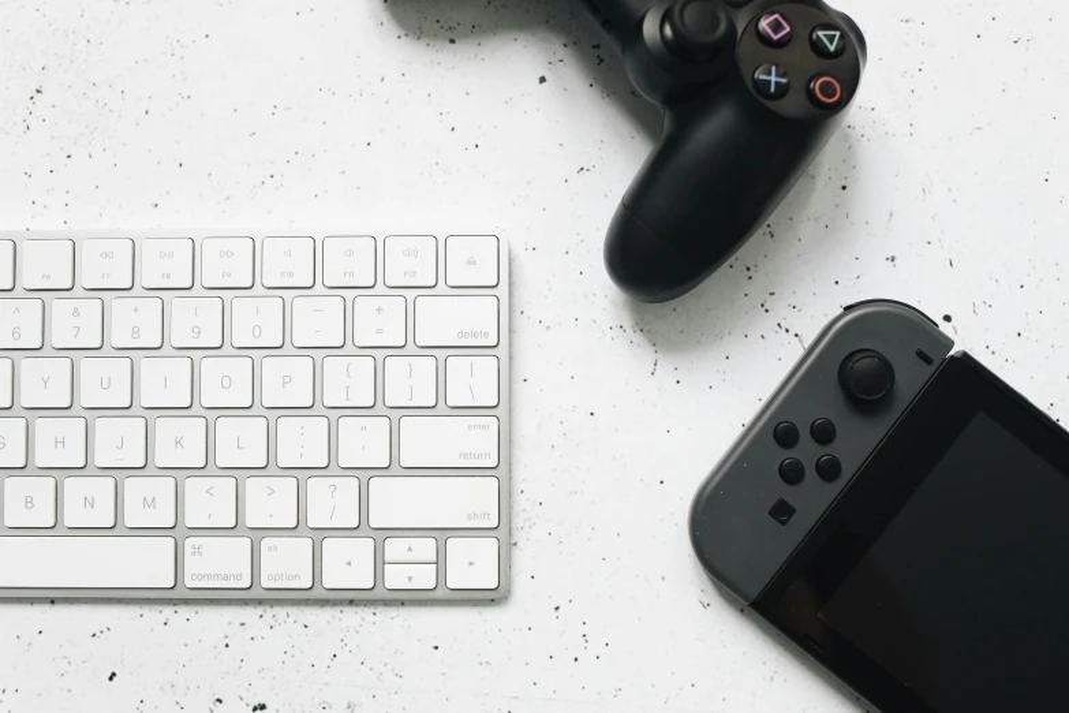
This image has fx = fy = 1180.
Before I pick it up, is the gray joy-con wider than 7 centimeters?
(A) No
(B) Yes
A
Which is the longer object end to end, the white keyboard key at pixel (433,503) or the gray joy-con?
(A) the gray joy-con
(B) the white keyboard key
A
Depth of the gray joy-con from the viewer?
(A) 36.4 centimeters
(B) 22.3 centimeters
(C) 8.4 centimeters
(D) 13.7 centimeters
A
